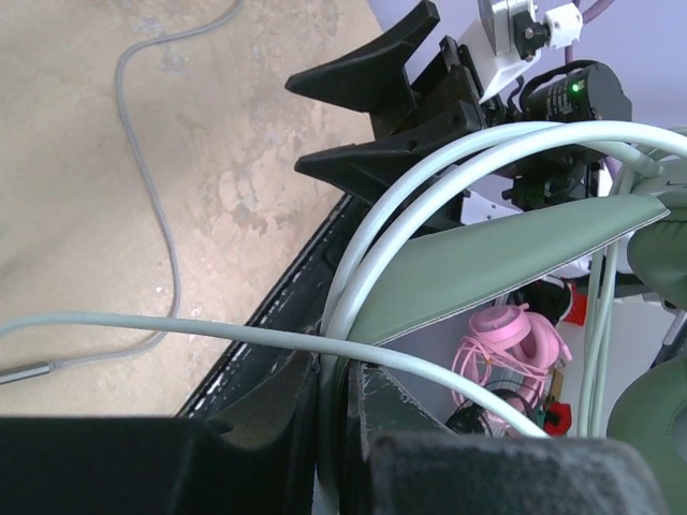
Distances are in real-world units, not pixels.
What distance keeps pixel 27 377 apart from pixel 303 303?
285 mm

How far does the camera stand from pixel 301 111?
59.7 cm

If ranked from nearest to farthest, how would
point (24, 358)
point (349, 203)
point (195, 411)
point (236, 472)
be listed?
1. point (236, 472)
2. point (24, 358)
3. point (195, 411)
4. point (349, 203)

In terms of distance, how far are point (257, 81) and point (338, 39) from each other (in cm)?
17.2

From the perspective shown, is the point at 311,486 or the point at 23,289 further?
the point at 23,289

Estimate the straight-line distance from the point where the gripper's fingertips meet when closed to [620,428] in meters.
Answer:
0.119

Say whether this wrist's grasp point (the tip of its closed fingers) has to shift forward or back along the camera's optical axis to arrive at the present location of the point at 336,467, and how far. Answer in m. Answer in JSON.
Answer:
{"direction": "back", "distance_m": 0.039}

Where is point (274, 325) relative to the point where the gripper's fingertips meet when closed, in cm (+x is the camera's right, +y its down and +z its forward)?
(-8.0, 5.3, 39.3)

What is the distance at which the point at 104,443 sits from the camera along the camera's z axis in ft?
0.114

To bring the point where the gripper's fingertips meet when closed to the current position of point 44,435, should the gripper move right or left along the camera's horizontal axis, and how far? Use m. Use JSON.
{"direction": "left", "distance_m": 0.023}

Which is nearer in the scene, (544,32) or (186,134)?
(544,32)

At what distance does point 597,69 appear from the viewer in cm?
31.2

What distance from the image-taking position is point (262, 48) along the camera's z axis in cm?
55.8

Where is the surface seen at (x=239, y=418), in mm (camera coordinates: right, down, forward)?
(-18, 28, 82)

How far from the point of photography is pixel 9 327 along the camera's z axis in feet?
1.212

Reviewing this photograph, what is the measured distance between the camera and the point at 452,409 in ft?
2.424

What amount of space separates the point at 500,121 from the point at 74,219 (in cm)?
36.4

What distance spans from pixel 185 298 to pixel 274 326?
11.2 cm

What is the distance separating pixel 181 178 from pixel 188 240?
0.063 m

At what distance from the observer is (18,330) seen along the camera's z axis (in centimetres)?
37.4

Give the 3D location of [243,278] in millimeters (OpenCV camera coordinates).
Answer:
(-111, 23, 521)

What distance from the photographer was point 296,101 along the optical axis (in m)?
0.592

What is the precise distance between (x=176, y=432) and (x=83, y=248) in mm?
429

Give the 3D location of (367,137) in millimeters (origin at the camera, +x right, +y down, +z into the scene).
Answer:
(37, -178, 687)

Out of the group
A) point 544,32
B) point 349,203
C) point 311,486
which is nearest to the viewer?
point 311,486

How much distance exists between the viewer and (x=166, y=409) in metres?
0.451

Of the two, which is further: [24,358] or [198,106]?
[198,106]
